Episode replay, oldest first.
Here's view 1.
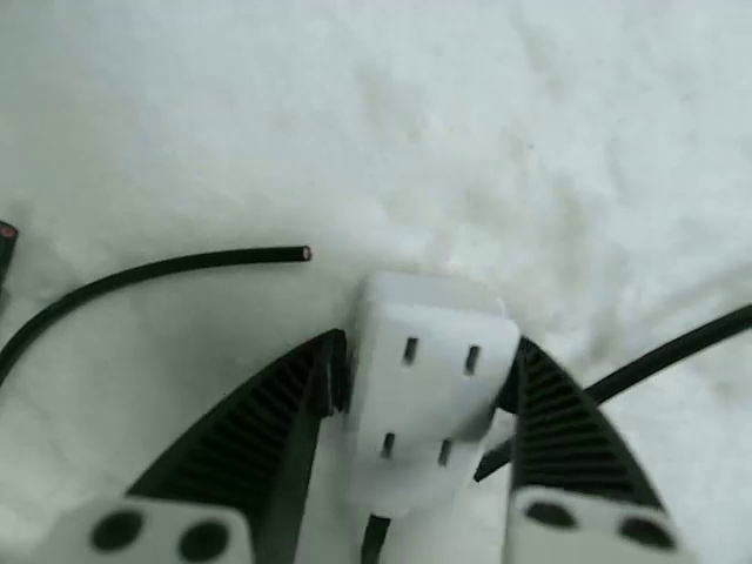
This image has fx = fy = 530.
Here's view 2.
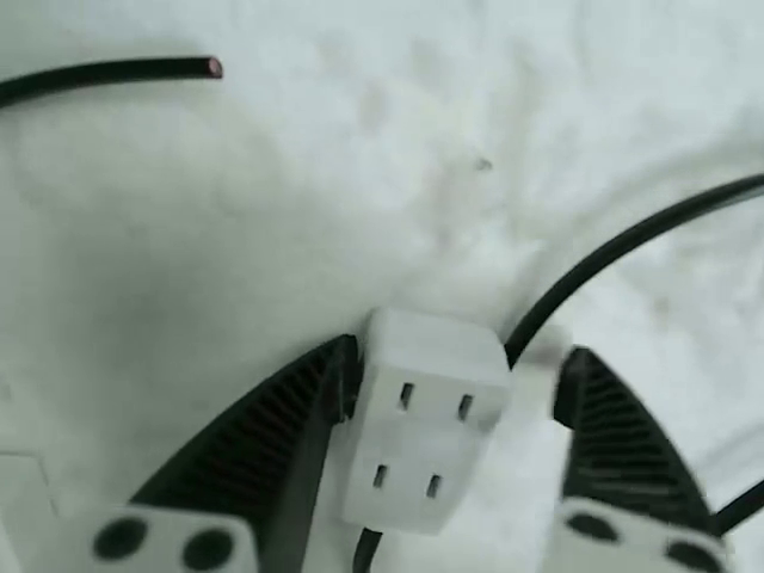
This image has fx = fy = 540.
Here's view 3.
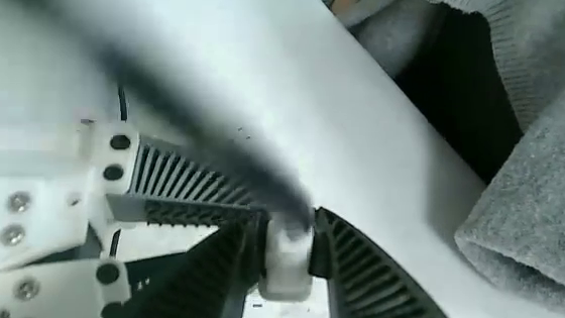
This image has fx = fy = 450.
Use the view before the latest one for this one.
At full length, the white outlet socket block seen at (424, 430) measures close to 2 in.
